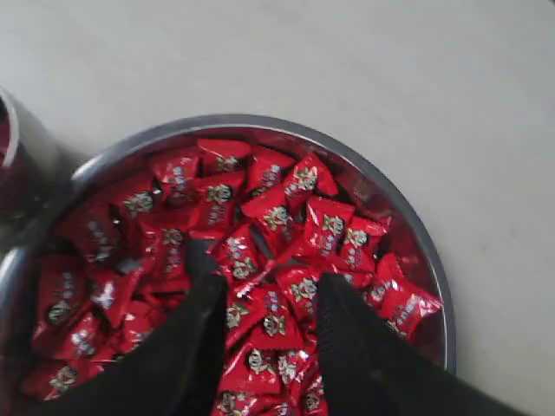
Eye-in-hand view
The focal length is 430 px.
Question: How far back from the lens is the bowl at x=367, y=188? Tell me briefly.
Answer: Depth: 25.0 cm.

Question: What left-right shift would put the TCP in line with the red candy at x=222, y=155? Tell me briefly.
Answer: For the red candy at x=222, y=155: 2.8 cm left.

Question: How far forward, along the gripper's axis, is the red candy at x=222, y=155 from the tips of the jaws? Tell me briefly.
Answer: Roughly 12.8 cm.

